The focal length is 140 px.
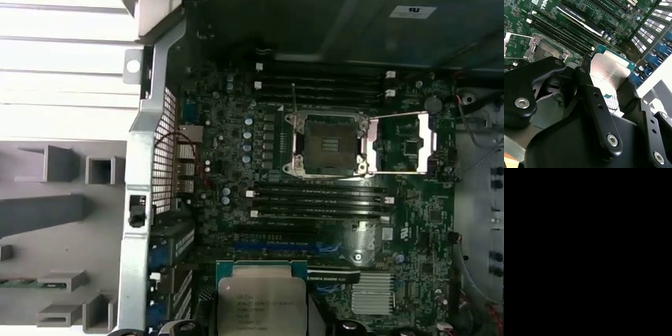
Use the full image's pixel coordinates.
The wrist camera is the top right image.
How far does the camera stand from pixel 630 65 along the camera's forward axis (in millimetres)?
144

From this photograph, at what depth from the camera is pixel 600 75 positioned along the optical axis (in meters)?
0.15

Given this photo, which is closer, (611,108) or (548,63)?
(548,63)

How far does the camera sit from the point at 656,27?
22.6 centimetres

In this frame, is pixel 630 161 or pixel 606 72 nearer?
pixel 630 161

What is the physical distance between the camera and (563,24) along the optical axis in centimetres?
30.0

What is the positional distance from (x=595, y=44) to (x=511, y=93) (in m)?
0.27

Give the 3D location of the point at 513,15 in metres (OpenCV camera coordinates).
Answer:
(-0.158, -0.147, 0.297)

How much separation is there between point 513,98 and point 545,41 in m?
0.28

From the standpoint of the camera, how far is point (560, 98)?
392 mm

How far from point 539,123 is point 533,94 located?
9.73 inches

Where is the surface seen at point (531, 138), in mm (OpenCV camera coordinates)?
(-26, 25, 63)

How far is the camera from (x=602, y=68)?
14.3 centimetres

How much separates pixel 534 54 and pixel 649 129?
0.32 meters

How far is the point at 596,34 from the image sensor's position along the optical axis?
245mm

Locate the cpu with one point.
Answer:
[611,74]

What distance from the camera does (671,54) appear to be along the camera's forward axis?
0.17 m

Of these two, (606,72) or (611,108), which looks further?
(611,108)
